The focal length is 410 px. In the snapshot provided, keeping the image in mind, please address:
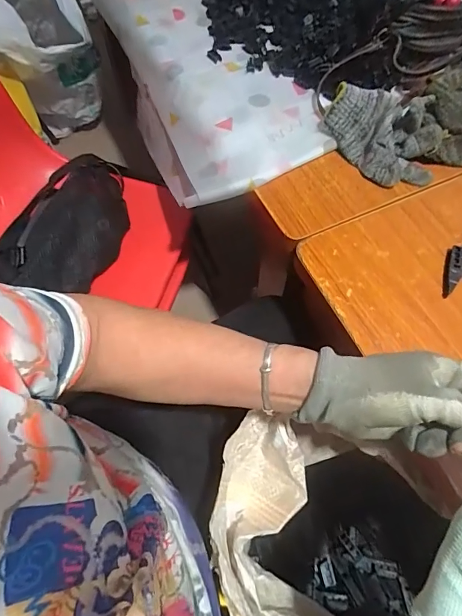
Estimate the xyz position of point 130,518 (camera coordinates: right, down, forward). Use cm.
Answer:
(-7.9, 16.5, 33.0)

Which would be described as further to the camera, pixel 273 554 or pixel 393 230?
pixel 273 554

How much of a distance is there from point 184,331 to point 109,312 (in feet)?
0.23

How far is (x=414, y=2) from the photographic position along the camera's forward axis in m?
0.55

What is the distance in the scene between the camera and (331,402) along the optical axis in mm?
318

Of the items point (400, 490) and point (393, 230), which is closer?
point (393, 230)

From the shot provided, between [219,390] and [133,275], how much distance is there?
39.7cm

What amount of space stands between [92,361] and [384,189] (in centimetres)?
40.3

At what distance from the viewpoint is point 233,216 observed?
2.986 ft

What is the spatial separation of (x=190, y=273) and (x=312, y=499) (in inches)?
23.57

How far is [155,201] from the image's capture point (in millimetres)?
737

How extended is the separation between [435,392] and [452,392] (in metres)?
0.02

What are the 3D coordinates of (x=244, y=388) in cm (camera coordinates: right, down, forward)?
(1.1, 6.6, 33.9)

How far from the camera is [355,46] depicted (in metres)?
0.58

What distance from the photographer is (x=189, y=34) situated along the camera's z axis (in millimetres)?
642

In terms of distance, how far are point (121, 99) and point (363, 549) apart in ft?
4.33

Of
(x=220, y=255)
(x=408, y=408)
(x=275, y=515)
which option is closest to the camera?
(x=408, y=408)

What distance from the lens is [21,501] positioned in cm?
22.4

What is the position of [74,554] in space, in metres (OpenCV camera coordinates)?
(-0.086, 0.136, 0.233)

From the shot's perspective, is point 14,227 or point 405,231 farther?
point 14,227

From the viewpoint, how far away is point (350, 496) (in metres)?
0.58

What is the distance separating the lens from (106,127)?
4.396ft

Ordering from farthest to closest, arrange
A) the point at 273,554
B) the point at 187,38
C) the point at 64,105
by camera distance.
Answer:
the point at 64,105, the point at 187,38, the point at 273,554
